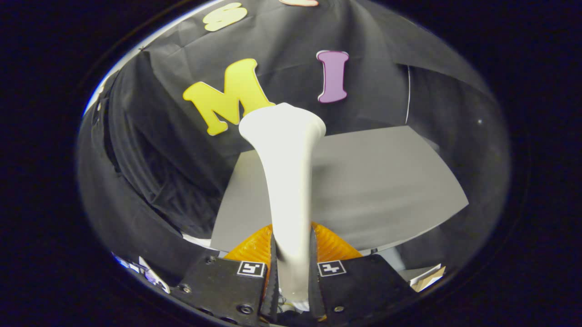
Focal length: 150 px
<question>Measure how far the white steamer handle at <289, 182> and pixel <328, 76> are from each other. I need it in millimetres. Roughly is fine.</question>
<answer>About 589 millimeters, straight-line.</answer>
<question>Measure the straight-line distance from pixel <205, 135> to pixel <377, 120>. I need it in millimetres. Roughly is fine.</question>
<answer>Around 841 millimeters, point to point.</answer>
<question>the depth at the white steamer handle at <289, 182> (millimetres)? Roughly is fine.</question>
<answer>Approximately 127 millimeters.</answer>
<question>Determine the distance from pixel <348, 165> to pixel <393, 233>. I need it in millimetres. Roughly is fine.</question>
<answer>They're about 195 millimeters apart.</answer>
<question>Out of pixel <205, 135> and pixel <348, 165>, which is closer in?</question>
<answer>Pixel <348, 165>, it seems.</answer>
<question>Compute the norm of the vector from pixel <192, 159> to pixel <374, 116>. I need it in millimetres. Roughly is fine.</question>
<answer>Looks like 755 millimeters.</answer>
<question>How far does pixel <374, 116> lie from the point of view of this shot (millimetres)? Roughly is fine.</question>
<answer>Depth: 617 millimeters.</answer>
